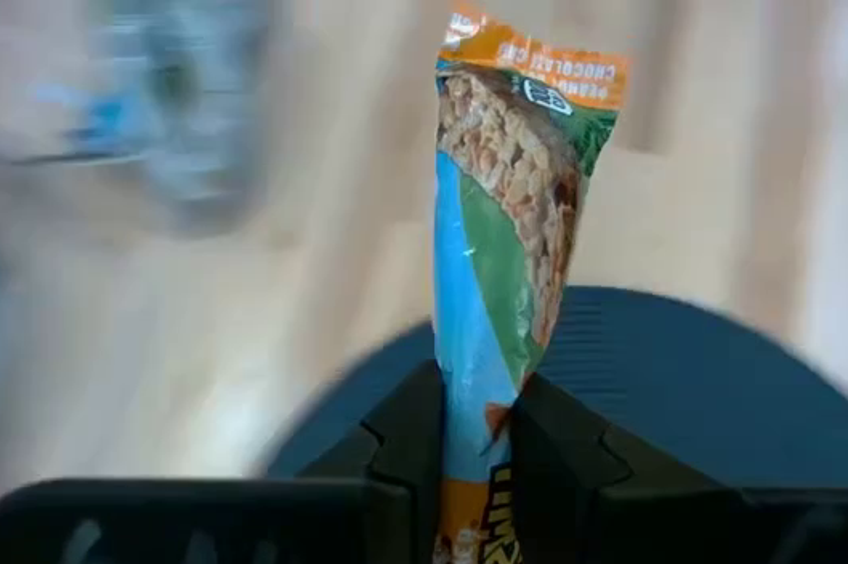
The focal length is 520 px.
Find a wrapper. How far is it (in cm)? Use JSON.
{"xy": [529, 93], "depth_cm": 9.1}
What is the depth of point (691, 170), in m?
0.293
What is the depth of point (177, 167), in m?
0.278
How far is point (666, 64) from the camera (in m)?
0.308
